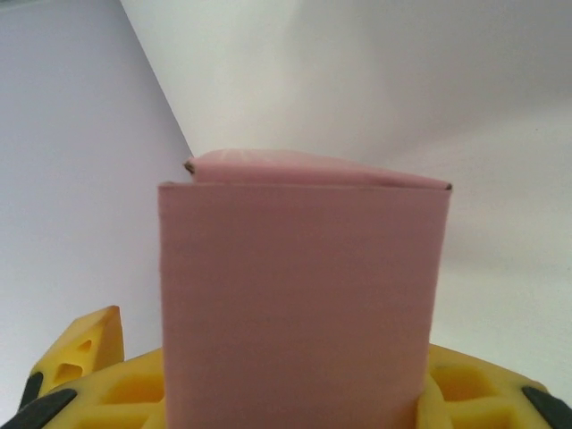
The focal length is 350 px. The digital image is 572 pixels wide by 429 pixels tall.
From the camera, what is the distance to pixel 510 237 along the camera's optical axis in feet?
0.524

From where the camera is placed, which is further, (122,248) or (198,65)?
(122,248)

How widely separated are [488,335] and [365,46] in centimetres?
17.8

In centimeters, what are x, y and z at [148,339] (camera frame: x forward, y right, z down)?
(74.2, -29.7, 26.8)

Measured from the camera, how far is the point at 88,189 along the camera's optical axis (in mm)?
700

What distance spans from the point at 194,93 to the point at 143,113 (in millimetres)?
281

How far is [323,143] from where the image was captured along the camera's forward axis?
265mm

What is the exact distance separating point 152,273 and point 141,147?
269 millimetres

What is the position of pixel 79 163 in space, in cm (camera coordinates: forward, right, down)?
(69.3, -41.6, -10.2)

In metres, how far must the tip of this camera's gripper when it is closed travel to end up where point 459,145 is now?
0.124

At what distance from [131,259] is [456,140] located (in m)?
0.710

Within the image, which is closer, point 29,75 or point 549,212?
point 549,212

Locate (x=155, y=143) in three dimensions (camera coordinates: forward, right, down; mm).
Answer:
(744, -283, -151)

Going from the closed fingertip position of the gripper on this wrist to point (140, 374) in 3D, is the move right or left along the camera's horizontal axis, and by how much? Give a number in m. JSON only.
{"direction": "left", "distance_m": 0.030}

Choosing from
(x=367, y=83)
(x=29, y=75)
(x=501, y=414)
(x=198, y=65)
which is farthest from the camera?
(x=29, y=75)

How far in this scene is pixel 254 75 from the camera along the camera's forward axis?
1.026 feet

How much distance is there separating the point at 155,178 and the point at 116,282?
232 mm

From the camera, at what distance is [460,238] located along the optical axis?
187 millimetres

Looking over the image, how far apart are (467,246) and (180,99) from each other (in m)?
0.552

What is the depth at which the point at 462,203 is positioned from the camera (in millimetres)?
175

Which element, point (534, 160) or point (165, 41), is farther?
point (165, 41)

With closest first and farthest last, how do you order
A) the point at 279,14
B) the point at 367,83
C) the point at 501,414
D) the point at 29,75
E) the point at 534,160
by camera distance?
the point at 501,414 < the point at 534,160 < the point at 367,83 < the point at 279,14 < the point at 29,75

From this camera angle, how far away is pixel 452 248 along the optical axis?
19.6 centimetres

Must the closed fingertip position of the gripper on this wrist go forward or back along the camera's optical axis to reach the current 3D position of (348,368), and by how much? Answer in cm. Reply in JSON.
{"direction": "back", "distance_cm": 3.6}

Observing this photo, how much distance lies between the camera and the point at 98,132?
705 millimetres

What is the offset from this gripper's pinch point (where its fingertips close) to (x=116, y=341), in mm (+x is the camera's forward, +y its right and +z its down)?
(77, -85, 27)

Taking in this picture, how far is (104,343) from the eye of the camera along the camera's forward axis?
0.152 metres
